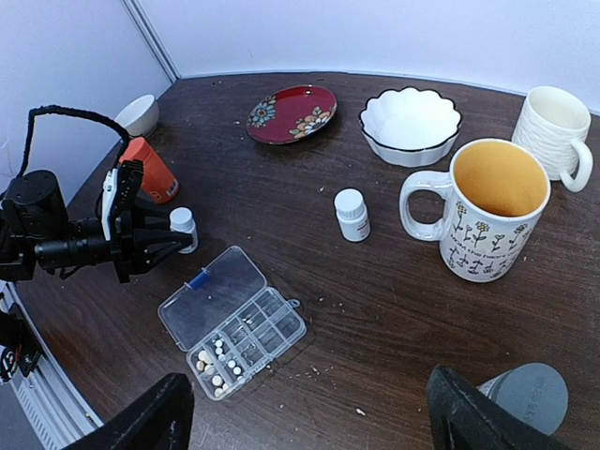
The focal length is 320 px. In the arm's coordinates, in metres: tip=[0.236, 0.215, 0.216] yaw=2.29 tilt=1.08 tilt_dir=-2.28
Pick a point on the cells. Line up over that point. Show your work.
Cells: at (272, 323)
Going straight down, the gripper lands at: (369, 413)
Offset right in the picture ≈ -0.093 m
Offset up in the picture ≈ 0.099 m
Picture right, in the arm's axes = (cos(yaw), sin(yaw)) = (cos(2.29), sin(2.29)) = (-0.659, 0.752)
Picture up, in the arm's axes = (-sin(yaw), cos(yaw)) = (-0.752, -0.659)
Move = offset right × picture right + offset up × picture up = -0.093 × (-0.659, 0.752) + 0.099 × (-0.752, -0.659) = (-0.013, -0.135) m
Goal = tip + move = (0.236, 0.215) + (-0.013, -0.135) = (0.223, 0.080) m
Length of the move = √((-0.013)² + (-0.135)²) = 0.136 m
Lined up to begin with (within 0.02 m)? 0.136 ≥ 0.02, so no
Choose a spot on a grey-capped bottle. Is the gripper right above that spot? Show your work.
Grey-capped bottle: at (530, 396)
Going straight down, the gripper lands at: (369, 413)
Offset right in the picture ≈ 0.110 m
Offset up in the picture ≈ -0.013 m (measured in the arm's xy plane; from this camera angle, the point appears above the landing spot)
Picture right, in the arm's axes = (cos(yaw), sin(yaw)) = (cos(2.29), sin(2.29)) = (-0.659, 0.752)
Picture up, in the arm's axes = (-sin(yaw), cos(yaw)) = (-0.752, -0.659)
Move = offset right × picture right + offset up × picture up = 0.110 × (-0.659, 0.752) + (-0.013) × (-0.752, -0.659) = (-0.063, 0.091) m
Goal = tip + move = (0.236, 0.215) + (-0.063, 0.091) = (0.173, 0.306) m
Length of the move = √((-0.063)² + 0.091²) = 0.111 m
Lined up (within 0.02 m)? 0.111 ≥ 0.02, so no
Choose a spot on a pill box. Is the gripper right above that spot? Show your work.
Pill box: at (211, 298)
Going straight down, the gripper lands at: (369, 413)
Offset right in the picture ≈ -0.172 m
Offset up in the picture ≈ 0.135 m
Picture right, in the arm's axes = (cos(yaw), sin(yaw)) = (cos(2.29), sin(2.29)) = (-0.659, 0.752)
Picture up, in the arm's axes = (-sin(yaw), cos(yaw)) = (-0.752, -0.659)
Move = offset right × picture right + offset up × picture up = -0.172 × (-0.659, 0.752) + 0.135 × (-0.752, -0.659) = (0.012, -0.218) m
Goal = tip + move = (0.236, 0.215) + (0.012, -0.218) = (0.248, -0.003) m
Length of the move = √(0.012² + (-0.218)²) = 0.218 m
Lined up (within 0.02 m)? 0.218 ≥ 0.02, so no
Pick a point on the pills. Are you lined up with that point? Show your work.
Pills: at (213, 367)
Going straight down, the gripper lands at: (369, 413)
Offset right in the picture ≈ -0.161 m
Offset up in the picture ≈ 0.052 m
Picture right, in the arm's axes = (cos(yaw), sin(yaw)) = (cos(2.29), sin(2.29)) = (-0.659, 0.752)
Picture up, in the arm's axes = (-sin(yaw), cos(yaw)) = (-0.752, -0.659)
Move = offset right × picture right + offset up × picture up = -0.161 × (-0.659, 0.752) + 0.052 × (-0.752, -0.659) = (0.067, -0.155) m
Goal = tip + move = (0.236, 0.215) + (0.067, -0.155) = (0.303, 0.060) m
Length of the move = √(0.067² + (-0.155)²) = 0.169 m
Lined up (within 0.02 m)? 0.169 ≥ 0.02, so no
